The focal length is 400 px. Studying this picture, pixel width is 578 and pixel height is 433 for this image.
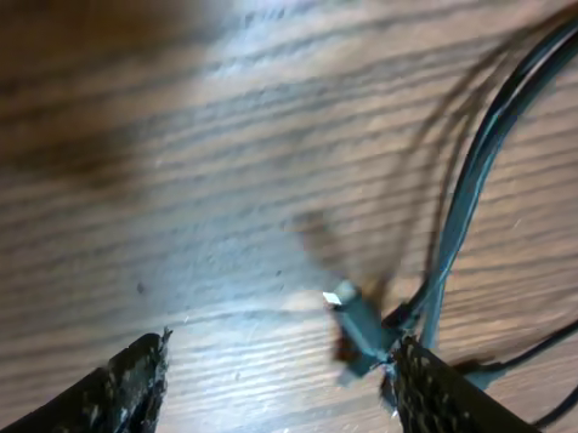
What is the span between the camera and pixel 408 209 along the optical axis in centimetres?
14.3

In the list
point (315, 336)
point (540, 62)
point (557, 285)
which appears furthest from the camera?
point (557, 285)

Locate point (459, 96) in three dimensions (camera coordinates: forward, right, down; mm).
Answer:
(127, 55, -39)

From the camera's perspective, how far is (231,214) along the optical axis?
12.5 centimetres

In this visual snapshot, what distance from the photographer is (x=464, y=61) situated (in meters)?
0.122

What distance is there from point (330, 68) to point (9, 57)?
0.264 ft

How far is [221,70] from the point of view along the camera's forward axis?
0.105m

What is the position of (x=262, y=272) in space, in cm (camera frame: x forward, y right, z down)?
(13.9, -0.9, 2.0)

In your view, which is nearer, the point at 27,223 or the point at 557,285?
the point at 27,223

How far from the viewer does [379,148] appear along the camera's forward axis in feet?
0.422

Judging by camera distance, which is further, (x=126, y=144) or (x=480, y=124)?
(x=480, y=124)

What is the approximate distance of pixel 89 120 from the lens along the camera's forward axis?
102mm

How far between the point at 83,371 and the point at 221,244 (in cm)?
6.9

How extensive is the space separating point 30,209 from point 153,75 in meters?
0.051

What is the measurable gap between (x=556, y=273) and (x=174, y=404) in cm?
18.1

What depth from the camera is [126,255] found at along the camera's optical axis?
0.401ft

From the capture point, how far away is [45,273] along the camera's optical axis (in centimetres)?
11.8

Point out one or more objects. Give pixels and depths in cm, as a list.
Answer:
- plug (356, 329): 15.9 cm
